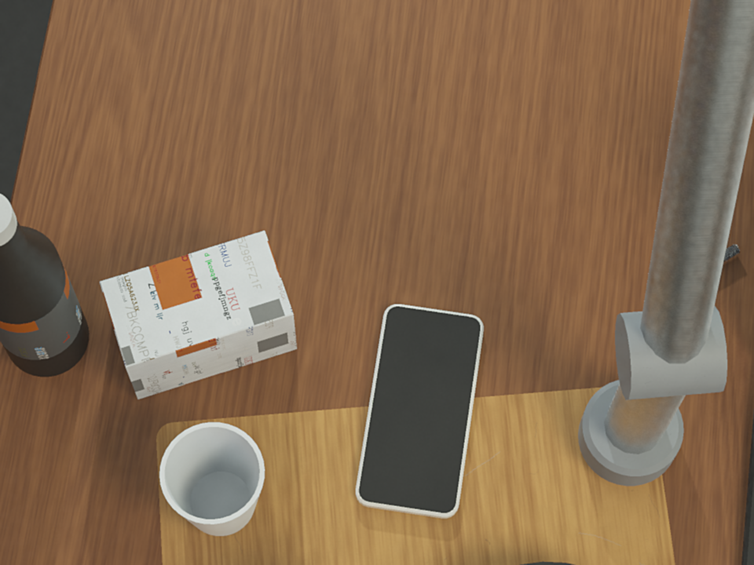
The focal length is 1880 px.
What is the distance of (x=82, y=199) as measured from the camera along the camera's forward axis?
1379mm

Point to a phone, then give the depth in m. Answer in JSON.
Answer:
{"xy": [419, 411], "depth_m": 1.317}

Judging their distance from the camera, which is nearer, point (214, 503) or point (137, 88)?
point (214, 503)

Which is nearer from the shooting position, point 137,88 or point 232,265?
point 232,265

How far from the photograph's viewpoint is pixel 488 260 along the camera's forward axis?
1.365m

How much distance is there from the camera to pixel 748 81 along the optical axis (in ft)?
3.035

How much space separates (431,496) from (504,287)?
16.6 cm

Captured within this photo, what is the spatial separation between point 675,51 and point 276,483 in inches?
17.64

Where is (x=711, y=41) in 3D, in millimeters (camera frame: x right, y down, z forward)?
(161, -115, 903)

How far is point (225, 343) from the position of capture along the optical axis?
1278mm

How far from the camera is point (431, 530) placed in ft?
4.252

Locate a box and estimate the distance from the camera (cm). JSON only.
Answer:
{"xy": [200, 315], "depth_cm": 126.9}

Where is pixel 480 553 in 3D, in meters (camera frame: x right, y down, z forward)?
(0.071, 0.186, 1.291)

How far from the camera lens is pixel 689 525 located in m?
1.299

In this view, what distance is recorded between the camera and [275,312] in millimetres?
1270

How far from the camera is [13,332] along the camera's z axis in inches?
48.83

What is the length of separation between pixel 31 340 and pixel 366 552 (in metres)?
0.269

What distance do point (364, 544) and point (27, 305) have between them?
285 mm

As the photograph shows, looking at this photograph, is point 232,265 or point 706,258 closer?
point 706,258
